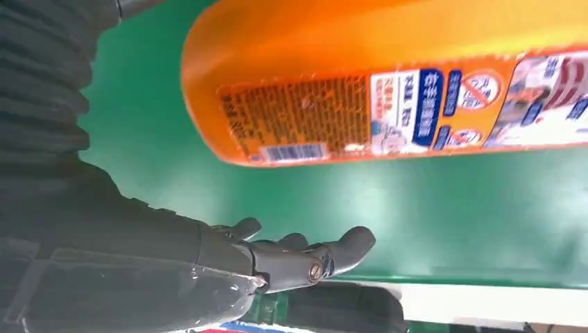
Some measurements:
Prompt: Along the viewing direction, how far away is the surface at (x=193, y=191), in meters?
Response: ~0.367 m

